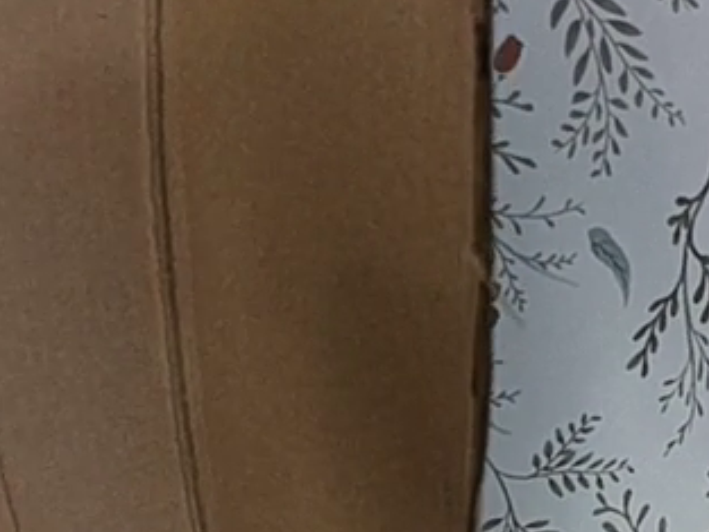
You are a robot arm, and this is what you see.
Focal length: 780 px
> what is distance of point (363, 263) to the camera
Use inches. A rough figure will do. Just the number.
5
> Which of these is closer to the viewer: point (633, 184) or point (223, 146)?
point (223, 146)
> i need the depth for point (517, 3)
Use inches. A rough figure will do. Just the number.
7
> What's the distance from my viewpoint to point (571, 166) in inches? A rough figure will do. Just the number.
7
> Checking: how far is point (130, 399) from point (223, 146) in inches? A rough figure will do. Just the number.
3
